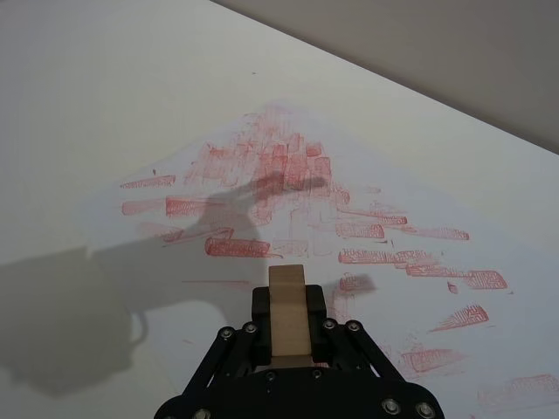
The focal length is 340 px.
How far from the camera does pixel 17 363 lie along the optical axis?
180mm

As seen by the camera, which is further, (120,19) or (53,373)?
(120,19)

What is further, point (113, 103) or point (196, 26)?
point (196, 26)

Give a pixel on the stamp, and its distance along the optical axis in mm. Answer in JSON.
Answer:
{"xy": [286, 280], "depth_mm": 162}

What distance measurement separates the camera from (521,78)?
0.273 meters

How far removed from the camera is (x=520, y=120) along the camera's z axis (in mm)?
288

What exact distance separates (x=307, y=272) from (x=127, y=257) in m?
0.114

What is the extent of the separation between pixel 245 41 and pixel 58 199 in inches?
10.40

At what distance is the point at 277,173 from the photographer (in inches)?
10.23

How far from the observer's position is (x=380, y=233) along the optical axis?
0.738ft

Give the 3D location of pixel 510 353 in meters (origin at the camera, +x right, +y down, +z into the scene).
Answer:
(0.120, 0.075, 0.178)

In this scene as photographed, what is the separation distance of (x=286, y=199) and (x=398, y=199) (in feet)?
0.262

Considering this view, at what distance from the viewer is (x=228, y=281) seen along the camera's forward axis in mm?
205

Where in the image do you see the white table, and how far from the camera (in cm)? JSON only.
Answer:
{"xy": [104, 78], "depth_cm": 35.3}

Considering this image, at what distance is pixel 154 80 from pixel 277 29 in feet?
0.595

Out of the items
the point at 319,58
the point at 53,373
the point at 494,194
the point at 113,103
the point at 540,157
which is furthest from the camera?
the point at 319,58

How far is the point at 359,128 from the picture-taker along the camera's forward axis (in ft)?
0.959

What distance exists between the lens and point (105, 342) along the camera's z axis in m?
0.185

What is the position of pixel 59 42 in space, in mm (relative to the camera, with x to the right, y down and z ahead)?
(-265, -201, 406)
